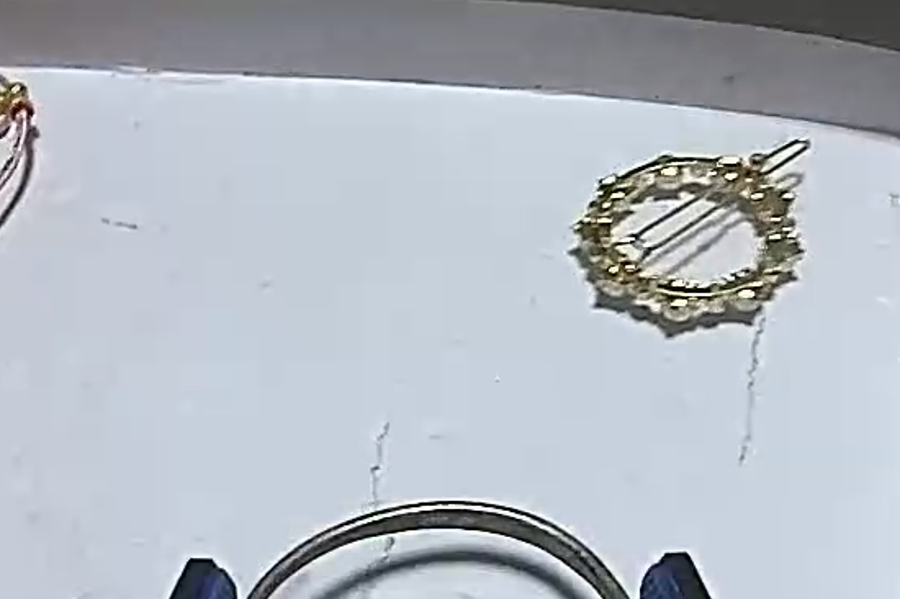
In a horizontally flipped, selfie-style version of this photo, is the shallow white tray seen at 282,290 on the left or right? right
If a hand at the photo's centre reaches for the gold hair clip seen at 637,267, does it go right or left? right
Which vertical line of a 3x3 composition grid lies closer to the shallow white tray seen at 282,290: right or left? left
